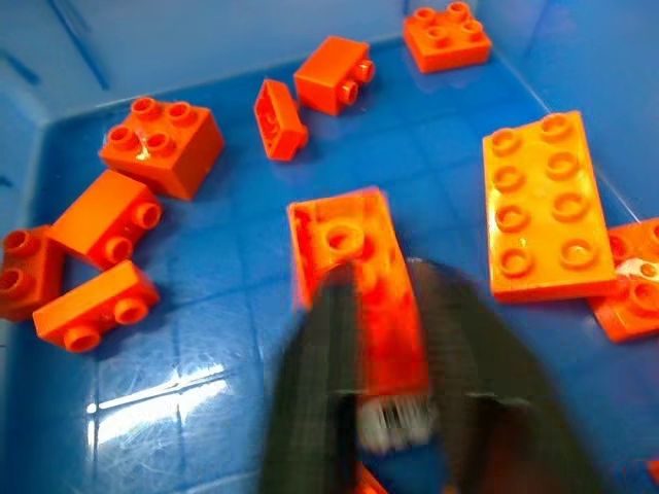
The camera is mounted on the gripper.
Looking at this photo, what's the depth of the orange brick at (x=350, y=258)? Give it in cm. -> About 11.2 centimeters
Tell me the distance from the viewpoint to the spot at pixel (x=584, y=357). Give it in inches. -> About 4.5 inches
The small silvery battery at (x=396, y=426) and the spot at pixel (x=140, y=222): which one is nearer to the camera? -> The small silvery battery at (x=396, y=426)
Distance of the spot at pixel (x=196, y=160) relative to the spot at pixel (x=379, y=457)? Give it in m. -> About 0.120 meters
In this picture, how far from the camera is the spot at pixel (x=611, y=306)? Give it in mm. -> About 113 millimeters
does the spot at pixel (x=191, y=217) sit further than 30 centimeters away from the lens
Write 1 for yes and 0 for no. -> 0
